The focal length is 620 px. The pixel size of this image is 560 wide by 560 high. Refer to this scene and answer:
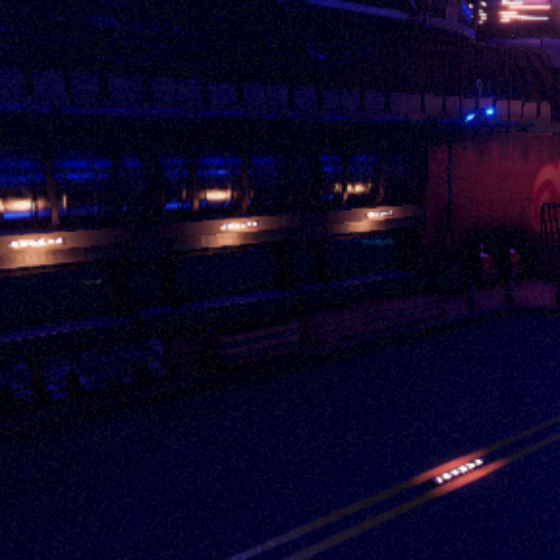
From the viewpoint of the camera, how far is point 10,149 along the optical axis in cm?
1647

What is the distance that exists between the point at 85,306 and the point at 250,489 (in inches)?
367

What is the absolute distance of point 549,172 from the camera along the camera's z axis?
24718 mm

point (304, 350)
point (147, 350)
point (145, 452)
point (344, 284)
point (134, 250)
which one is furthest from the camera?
point (344, 284)

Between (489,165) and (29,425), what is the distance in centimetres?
1779

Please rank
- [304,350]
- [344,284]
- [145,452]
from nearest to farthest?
[145,452]
[304,350]
[344,284]

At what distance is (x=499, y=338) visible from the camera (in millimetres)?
16535

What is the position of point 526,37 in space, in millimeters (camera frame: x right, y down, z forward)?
(10074, -9685, 24960)

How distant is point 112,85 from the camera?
16367mm

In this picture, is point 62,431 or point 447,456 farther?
point 62,431

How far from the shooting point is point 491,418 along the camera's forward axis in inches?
451

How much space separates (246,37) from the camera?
58.1 feet

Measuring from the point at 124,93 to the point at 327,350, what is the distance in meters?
7.91

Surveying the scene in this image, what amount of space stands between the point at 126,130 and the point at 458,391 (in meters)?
10.1

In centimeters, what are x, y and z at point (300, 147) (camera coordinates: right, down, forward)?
(81, -398, 2002)

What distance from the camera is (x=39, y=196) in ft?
52.7

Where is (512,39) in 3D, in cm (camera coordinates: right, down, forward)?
(954, -961, 2506)

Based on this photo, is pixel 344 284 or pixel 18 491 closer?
pixel 18 491

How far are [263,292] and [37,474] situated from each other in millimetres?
9828

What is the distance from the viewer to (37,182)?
16.0m

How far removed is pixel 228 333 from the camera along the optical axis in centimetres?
1521

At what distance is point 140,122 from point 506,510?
1172cm

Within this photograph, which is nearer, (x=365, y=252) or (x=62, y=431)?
(x=62, y=431)
